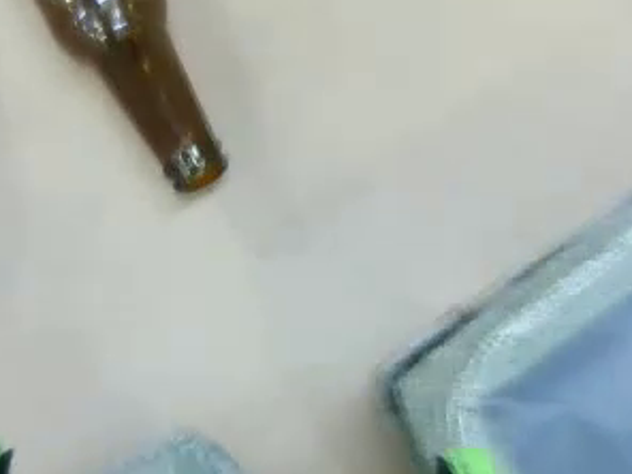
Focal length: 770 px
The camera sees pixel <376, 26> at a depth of 365 millimeters.
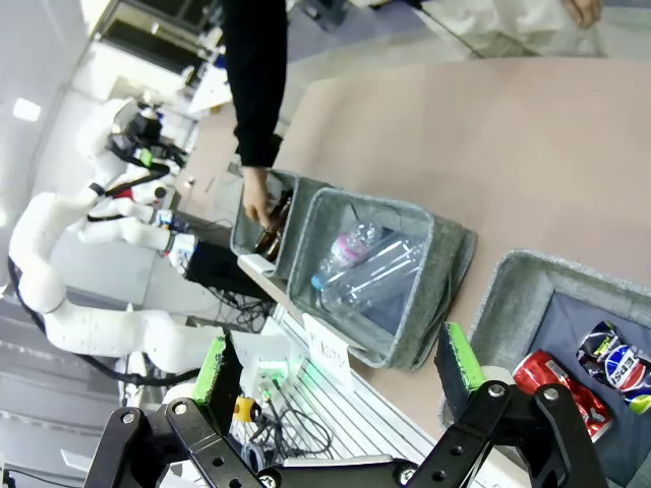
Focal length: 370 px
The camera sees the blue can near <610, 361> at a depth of 278 millimeters.
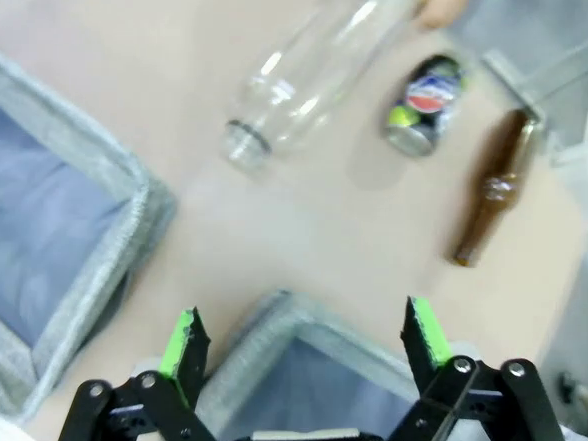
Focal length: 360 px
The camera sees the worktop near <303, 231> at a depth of 319 millimeters.
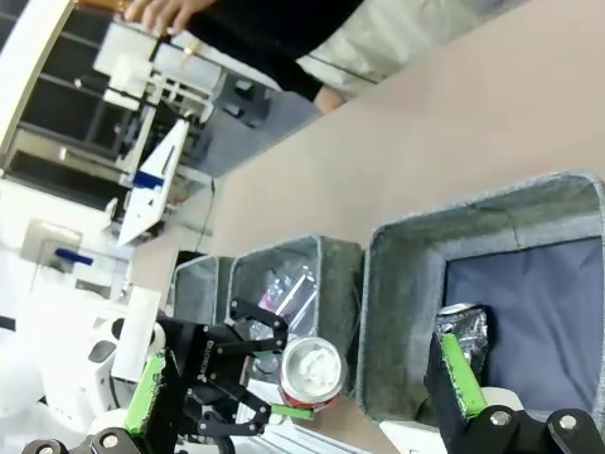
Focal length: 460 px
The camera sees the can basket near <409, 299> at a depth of 530 millimeters.
